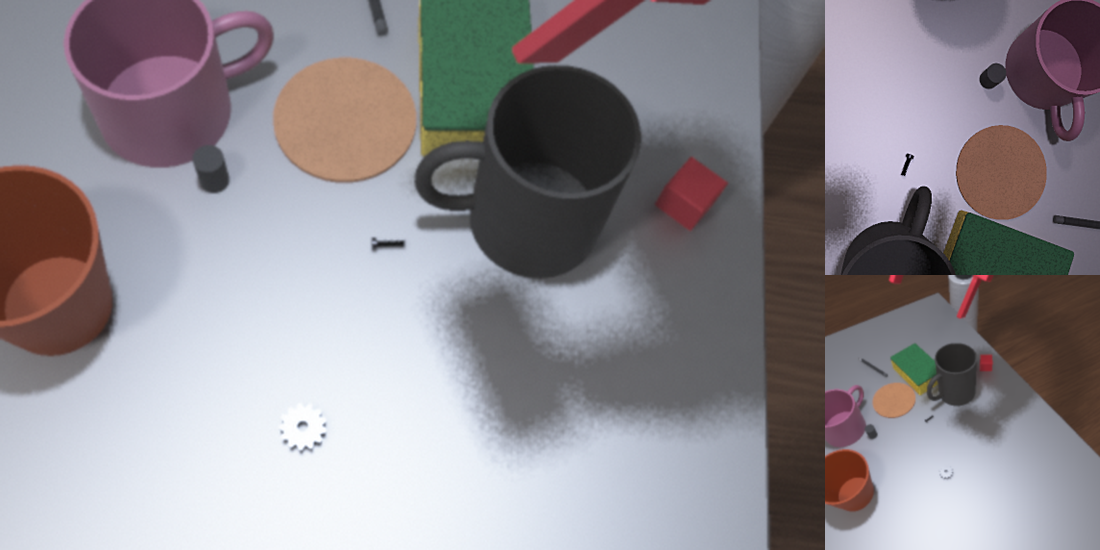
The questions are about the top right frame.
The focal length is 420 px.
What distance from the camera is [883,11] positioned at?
406mm

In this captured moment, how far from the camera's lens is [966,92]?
417 millimetres

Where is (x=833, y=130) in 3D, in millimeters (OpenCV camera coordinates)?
(-117, -6, 384)

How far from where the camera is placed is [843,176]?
382mm

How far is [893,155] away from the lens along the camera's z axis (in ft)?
1.294

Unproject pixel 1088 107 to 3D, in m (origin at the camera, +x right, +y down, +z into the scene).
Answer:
(0.132, -0.032, 0.447)

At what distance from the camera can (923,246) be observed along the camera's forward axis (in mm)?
388

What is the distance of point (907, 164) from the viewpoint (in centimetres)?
39.1

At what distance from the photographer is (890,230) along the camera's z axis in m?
0.317

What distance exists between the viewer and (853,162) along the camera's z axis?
0.385 meters

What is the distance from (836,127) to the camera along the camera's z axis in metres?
0.385

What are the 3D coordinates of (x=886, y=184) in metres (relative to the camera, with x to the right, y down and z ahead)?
(-0.071, 0.043, 0.390)
